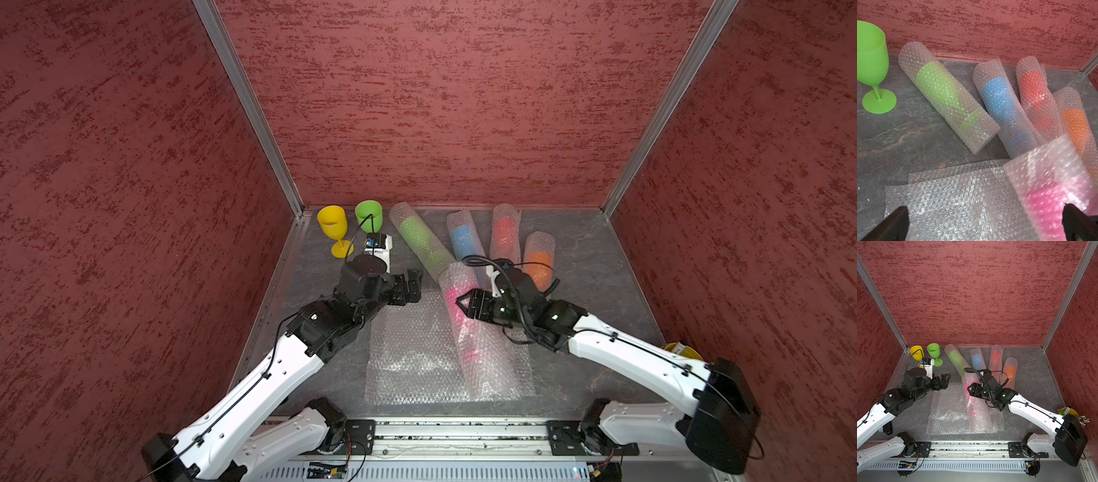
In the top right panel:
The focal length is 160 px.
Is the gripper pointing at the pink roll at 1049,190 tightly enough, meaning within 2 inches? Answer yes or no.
No.

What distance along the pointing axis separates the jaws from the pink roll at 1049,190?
Around 9.1 centimeters.

